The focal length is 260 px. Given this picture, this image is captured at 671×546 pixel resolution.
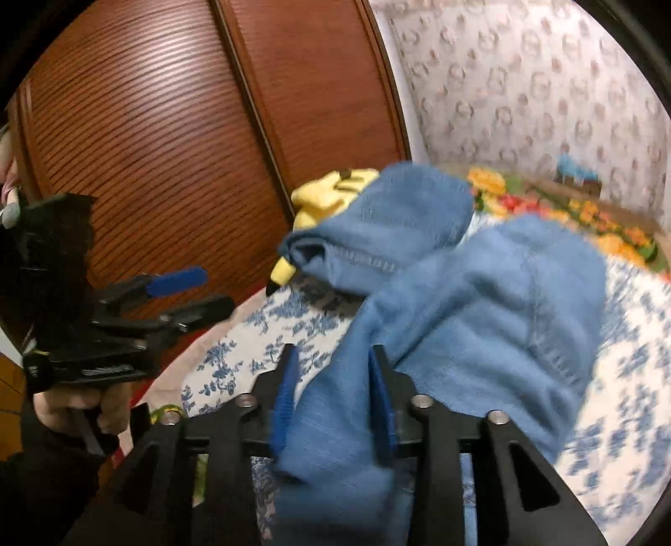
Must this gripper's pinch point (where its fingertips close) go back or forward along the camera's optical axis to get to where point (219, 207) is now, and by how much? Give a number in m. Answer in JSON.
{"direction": "forward", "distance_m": 0.592}

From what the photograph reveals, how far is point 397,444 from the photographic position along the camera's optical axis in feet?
0.200

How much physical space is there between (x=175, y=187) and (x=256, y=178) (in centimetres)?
26.9

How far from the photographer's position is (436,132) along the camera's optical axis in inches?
66.35

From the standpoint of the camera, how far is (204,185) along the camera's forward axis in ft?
2.174

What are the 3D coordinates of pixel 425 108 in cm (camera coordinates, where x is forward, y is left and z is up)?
(161.3, -69.3, 138.6)

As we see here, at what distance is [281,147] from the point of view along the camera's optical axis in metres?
0.769

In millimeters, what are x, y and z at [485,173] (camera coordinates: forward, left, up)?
(971, -679, 512)

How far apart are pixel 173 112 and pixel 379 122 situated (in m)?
0.877

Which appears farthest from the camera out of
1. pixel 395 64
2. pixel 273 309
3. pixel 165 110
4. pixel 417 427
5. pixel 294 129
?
pixel 395 64

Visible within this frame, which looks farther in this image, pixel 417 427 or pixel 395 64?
pixel 395 64

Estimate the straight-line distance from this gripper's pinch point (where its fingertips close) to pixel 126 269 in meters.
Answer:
0.738

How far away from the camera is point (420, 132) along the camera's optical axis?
5.854 ft

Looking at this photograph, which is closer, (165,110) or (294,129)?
(165,110)

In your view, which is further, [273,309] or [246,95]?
[246,95]

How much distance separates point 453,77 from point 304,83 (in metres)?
1.328

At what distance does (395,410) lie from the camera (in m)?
0.072

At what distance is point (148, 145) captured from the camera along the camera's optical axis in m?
0.499

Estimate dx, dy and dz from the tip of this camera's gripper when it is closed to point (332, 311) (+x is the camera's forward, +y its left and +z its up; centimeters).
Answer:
(15.7, 0.5, 0.8)

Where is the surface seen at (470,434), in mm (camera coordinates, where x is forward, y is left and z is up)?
(60, -39, -44)

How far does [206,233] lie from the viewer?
0.714m

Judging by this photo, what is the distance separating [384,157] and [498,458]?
1256 mm

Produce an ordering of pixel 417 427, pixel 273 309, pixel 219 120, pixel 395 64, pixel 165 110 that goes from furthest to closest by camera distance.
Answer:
pixel 395 64, pixel 219 120, pixel 165 110, pixel 273 309, pixel 417 427

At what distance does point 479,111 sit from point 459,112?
0.163m

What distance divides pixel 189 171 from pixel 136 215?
7.81 inches

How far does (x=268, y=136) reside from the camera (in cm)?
72.6

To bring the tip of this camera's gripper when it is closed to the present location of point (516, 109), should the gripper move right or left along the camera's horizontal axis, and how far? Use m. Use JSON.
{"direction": "right", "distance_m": 1.181}
